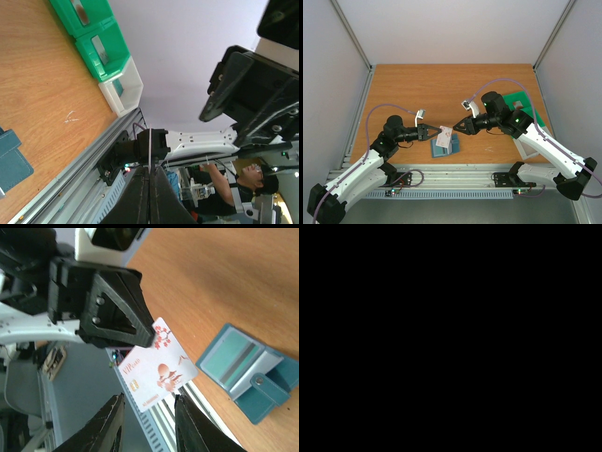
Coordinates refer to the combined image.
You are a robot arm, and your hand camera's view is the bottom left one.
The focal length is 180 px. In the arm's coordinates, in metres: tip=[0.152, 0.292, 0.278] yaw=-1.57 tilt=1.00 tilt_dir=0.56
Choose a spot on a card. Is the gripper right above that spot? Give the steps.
Card: pixel (156, 366)
Spot straight below the gripper: (250, 403)
Error right in the picture: about -0.028 m
Error up in the picture: about 0.030 m
Picture right, in the arm's axes = (cos(yaw), sin(yaw)) = (cos(-1.57), sin(-1.57)) = (0.001, -1.000)
Picture up, in the arm's axes = (-sin(yaw), cos(yaw)) = (1.000, 0.001)
Move = error right * picture right + error up * picture up = -0.028 * (0.001, -1.000) + 0.030 * (1.000, 0.001) = (0.030, 0.028) m
Goal = tip + move = (0.152, 0.292) + (0.030, 0.028) = (0.182, 0.320) m
Distance to move = sqrt(0.030^2 + 0.028^2) = 0.041 m
Lined up (within 0.02 m)? 0.041 >= 0.02, so no
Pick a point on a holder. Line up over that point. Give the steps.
Holder: pixel (247, 368)
Spot straight below the gripper: (250, 403)
Error right in the picture: about -0.002 m
Error up in the picture: about 0.055 m
Picture right, in the arm's axes = (cos(yaw), sin(yaw)) = (cos(-1.57), sin(-1.57)) = (0.001, -1.000)
Picture up, in the arm's axes = (-sin(yaw), cos(yaw)) = (1.000, 0.001)
Move = error right * picture right + error up * picture up = -0.002 * (0.001, -1.000) + 0.055 * (1.000, 0.001) = (0.055, 0.002) m
Goal = tip + move = (0.152, 0.292) + (0.055, 0.002) = (0.207, 0.294) m
Distance to move = sqrt(0.055^2 + 0.002^2) = 0.055 m
Lined up before moving (within 0.02 m)? 0.055 >= 0.02, so no
